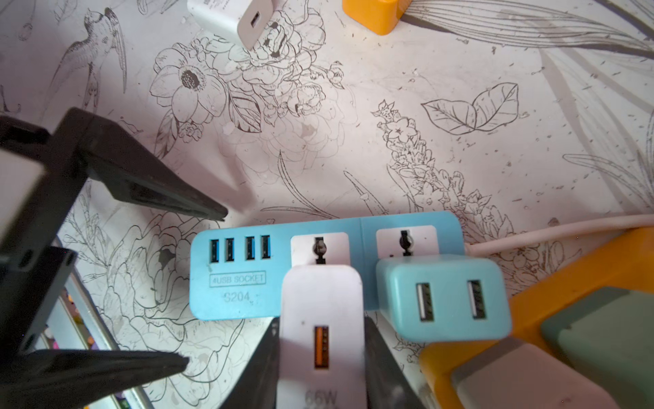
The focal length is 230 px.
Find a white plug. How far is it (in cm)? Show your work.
Pixel: (321, 381)
Opposite edges: (279, 336), (364, 336)
Size in the image = 364 - 279 = 85 px
True size ~ 2.8 cm
Depth = focal length * true size / size in the image = 230 * 2.8 / 85 = 7.6 cm
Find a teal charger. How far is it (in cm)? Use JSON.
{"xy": [444, 301], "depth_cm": 8.1}
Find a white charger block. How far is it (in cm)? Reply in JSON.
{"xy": [237, 20], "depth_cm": 18.9}
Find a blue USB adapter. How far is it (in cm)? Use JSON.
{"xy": [242, 259], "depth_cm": 12.2}
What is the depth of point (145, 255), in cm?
19.7
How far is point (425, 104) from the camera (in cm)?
17.6
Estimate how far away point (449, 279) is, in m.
0.082
